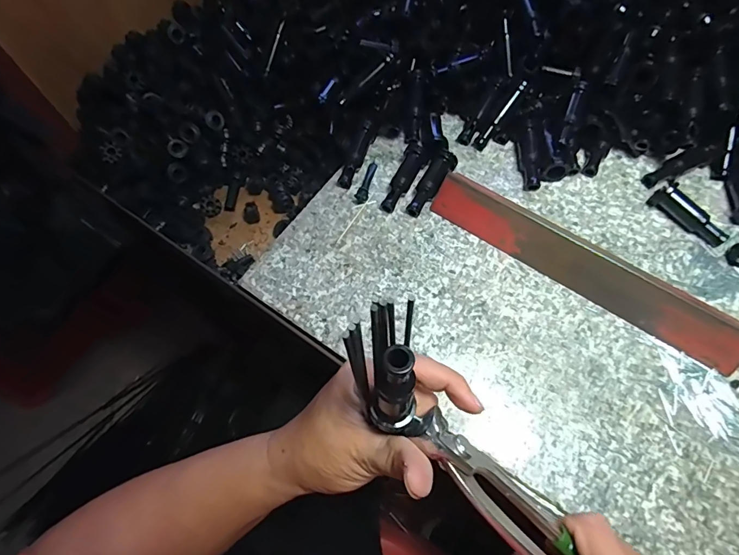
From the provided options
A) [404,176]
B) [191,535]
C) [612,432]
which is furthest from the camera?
[404,176]

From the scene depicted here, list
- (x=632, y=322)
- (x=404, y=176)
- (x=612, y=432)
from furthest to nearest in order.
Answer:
(x=404, y=176), (x=632, y=322), (x=612, y=432)

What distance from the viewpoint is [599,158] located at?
0.401 metres

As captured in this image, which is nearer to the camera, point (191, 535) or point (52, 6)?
point (191, 535)

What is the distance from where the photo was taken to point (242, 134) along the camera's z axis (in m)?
0.423

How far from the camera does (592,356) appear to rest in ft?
1.088

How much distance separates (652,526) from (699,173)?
0.315m

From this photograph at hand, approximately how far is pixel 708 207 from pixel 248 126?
0.437 metres

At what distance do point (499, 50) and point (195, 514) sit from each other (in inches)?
18.44

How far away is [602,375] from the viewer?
0.325 m

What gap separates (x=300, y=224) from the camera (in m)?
0.391

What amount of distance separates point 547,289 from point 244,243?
0.907 feet

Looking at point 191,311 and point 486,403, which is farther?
point 191,311

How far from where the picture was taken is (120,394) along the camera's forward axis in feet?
3.769

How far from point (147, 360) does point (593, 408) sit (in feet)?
3.902

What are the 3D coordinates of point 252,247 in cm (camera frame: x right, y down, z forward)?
(-11.2, -2.9, 41.1)

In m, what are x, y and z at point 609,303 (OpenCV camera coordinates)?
(0.193, 0.021, 0.345)

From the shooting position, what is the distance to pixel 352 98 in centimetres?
41.9

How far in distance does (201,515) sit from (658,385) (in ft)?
1.085

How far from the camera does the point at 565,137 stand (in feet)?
1.271

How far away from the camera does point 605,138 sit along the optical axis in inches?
16.17

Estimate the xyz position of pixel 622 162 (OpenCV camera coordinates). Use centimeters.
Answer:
(24.3, -11.0, 41.2)

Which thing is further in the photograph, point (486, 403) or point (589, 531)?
point (486, 403)
